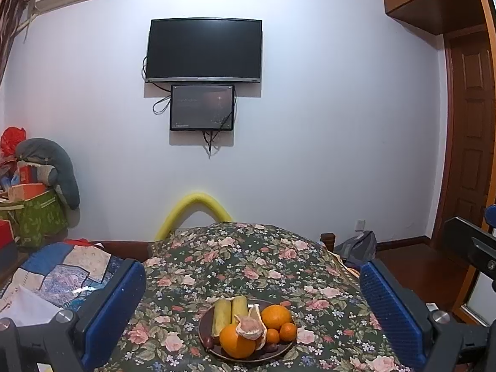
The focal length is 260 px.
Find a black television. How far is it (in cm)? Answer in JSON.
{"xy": [205, 50], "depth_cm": 142.3}
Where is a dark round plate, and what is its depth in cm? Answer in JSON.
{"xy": [282, 352], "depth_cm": 39.4}
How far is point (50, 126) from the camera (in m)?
1.390
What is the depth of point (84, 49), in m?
1.326
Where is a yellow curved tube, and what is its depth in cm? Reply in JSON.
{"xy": [194, 199], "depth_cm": 165.1}
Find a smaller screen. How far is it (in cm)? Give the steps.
Position in the image: (203, 107)
Endpoints: (170, 107), (233, 107)
Size in pixels = 233 - 170 = 63 px
Real size ≈ 38.2 cm
Depth = focal length * real size / size in pixels = 260 * 38.2 / 63 = 157.7 cm
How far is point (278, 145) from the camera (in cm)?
170.6
